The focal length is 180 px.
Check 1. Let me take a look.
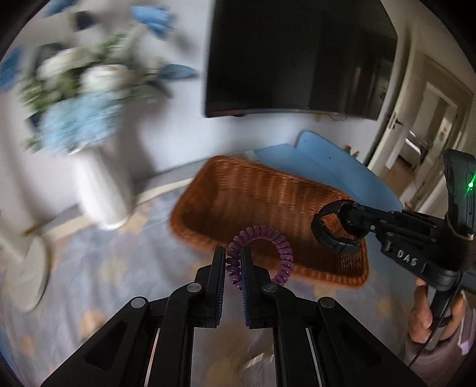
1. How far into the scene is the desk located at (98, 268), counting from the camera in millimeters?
214 mm
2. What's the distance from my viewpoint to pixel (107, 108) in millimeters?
137 mm
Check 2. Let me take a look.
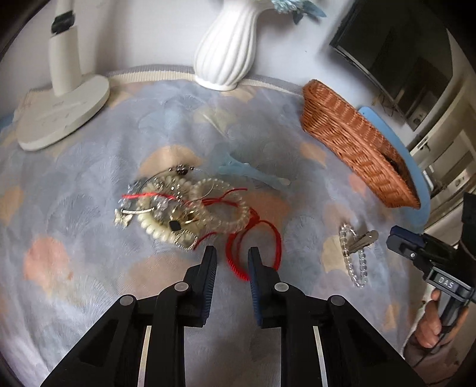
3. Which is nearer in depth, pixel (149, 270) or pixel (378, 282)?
pixel (149, 270)
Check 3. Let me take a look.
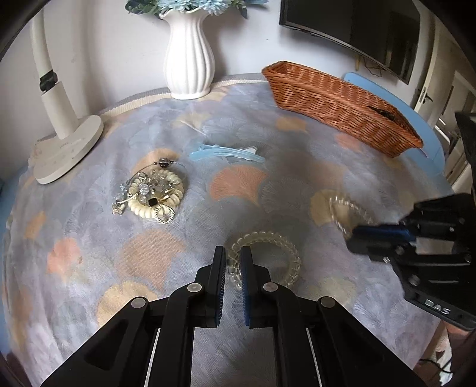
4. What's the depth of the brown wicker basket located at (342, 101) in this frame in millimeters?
187 mm
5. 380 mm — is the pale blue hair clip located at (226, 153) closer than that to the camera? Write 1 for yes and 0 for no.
1
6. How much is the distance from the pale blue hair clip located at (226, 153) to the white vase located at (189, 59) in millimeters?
184 mm
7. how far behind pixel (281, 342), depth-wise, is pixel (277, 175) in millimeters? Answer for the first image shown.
281 mm
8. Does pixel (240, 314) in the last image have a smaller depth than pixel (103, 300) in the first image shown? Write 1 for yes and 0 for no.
1
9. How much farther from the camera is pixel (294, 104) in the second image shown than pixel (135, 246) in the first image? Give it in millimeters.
52 mm
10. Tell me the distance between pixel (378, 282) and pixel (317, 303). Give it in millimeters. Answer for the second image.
185 mm
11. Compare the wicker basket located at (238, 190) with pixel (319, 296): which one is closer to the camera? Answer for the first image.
pixel (319, 296)
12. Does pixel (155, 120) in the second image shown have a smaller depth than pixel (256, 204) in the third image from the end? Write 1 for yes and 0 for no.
1
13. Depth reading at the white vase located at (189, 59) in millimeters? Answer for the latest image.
214 mm
